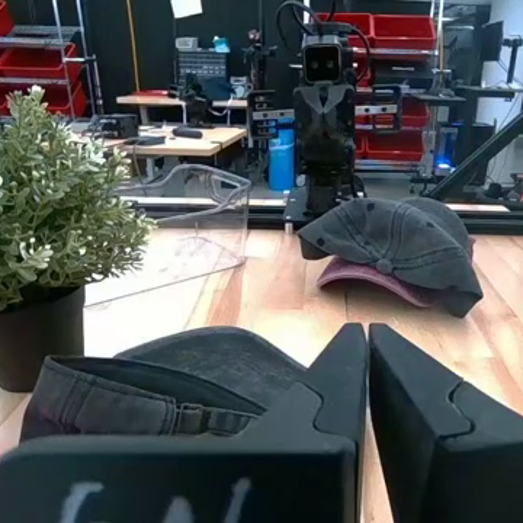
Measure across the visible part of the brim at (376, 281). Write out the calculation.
True size ≈ 12.5 cm
Edge pixels: (325, 271), (436, 294)
Size in pixels = √((436 − 325)² + (294 − 271)²) = 113 px
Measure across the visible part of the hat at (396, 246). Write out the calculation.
True size ≈ 18.3 cm
Edge pixels: (305, 226), (471, 264)
Size in pixels = √((471 − 305)² + (264 − 226)²) = 170 px
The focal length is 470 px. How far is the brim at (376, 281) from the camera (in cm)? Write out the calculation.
Distance = focal length × true size / size in pixels = 470 × 12.5 / 113 = 52.0 cm
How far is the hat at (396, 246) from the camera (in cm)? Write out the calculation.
Distance = focal length × true size / size in pixels = 470 × 18.3 / 170 = 50.6 cm
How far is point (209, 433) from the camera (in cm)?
32.6
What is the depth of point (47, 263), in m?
0.290
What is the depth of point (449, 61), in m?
4.471
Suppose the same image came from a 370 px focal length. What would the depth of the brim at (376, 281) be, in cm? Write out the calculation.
Distance = focal length × true size / size in pixels = 370 × 12.5 / 113 = 40.9 cm
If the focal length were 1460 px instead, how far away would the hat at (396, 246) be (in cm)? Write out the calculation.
Distance = focal length × true size / size in pixels = 1460 × 18.3 / 170 = 157.2 cm
